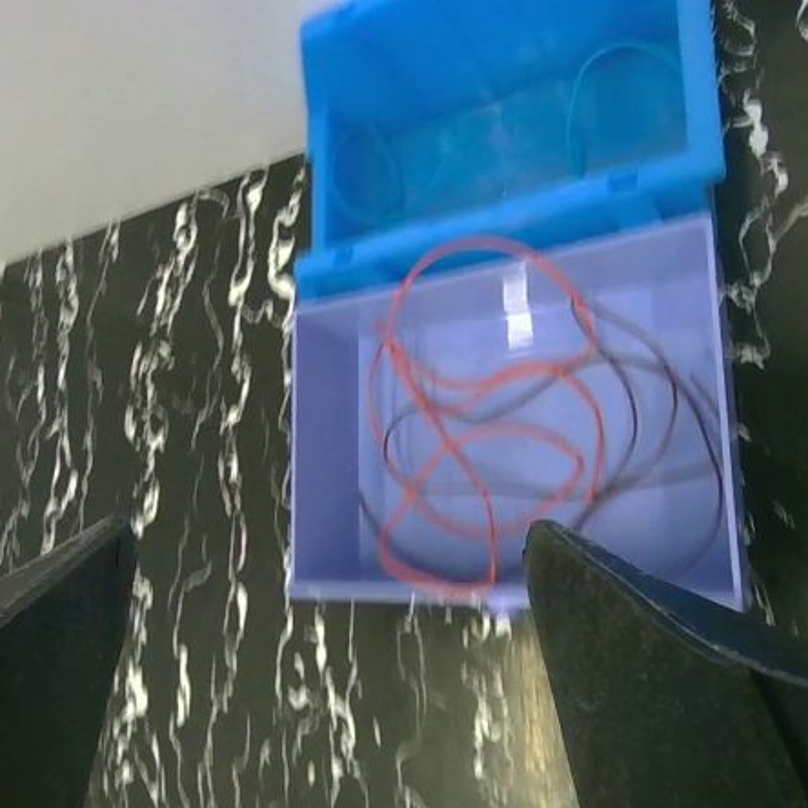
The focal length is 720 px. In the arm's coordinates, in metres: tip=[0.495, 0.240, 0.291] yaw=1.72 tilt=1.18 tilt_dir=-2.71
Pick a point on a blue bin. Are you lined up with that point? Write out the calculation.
Blue bin: pixel (541, 122)
Where the gripper would land, going straight down: (632, 576)
Error right in the image ≈ -0.021 m
Error up in the image ≈ 0.269 m
Image right, in the arm's axes = (cos(yaw), sin(yaw)) = (cos(1.72), sin(1.72)) = (-0.149, 0.989)
Image up, in the arm's axes = (-sin(yaw), cos(yaw)) = (-0.989, -0.149)
Move = error right * image right + error up * image up = -0.021 * (-0.149, 0.989) + 0.269 * (-0.989, -0.149) = (-0.263, -0.061) m
Goal = tip + move = (0.495, 0.240) + (-0.263, -0.061) = (0.232, 0.179) m
Distance to move = sqrt((-0.263)^2 + (-0.061)^2) = 0.270 m
Lined up (within 0.02 m)? 0.270 >= 0.02, so no
